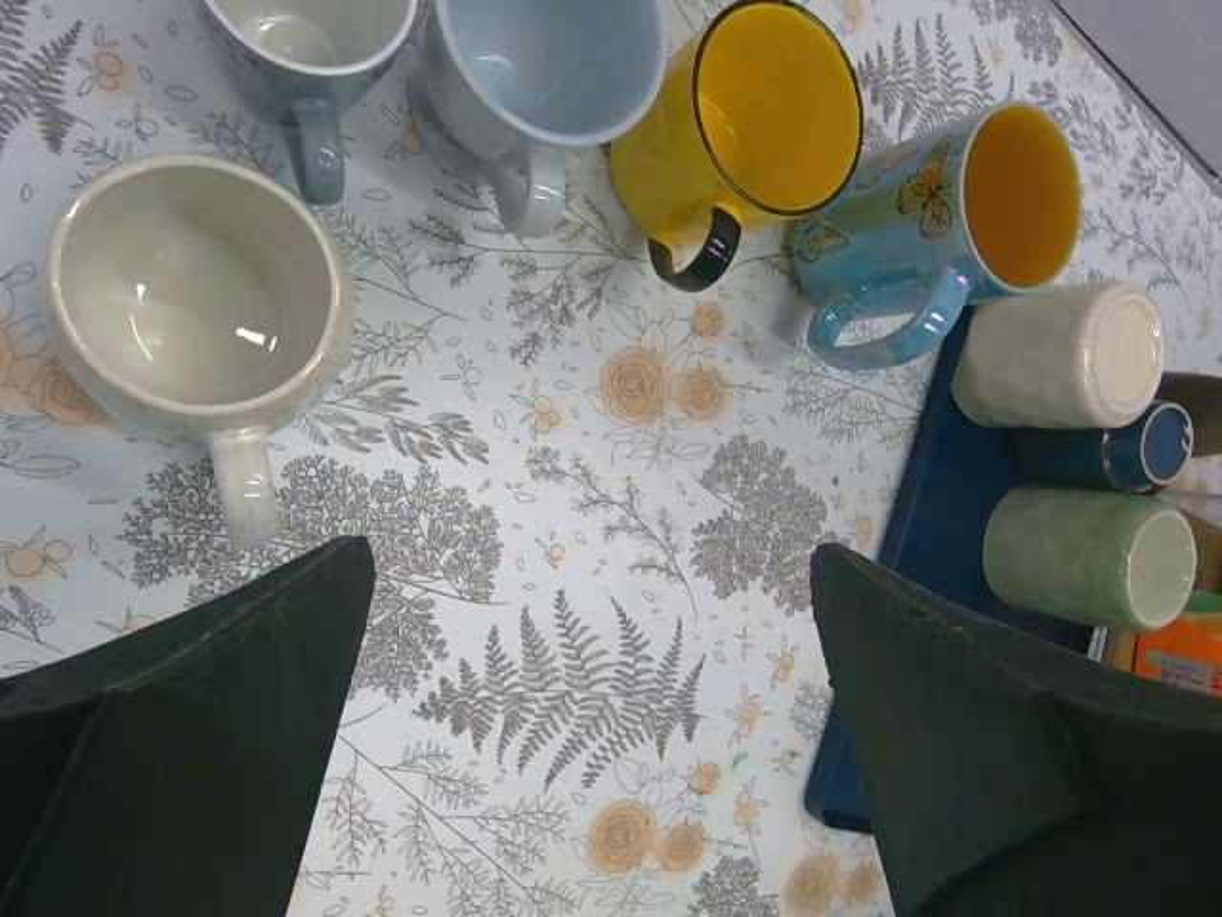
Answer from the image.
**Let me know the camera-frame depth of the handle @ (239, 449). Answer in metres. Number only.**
0.236

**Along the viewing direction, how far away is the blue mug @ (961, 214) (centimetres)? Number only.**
31.5

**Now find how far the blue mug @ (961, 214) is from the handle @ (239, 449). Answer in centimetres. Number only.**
29.7

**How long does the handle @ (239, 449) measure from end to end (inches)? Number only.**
1.5

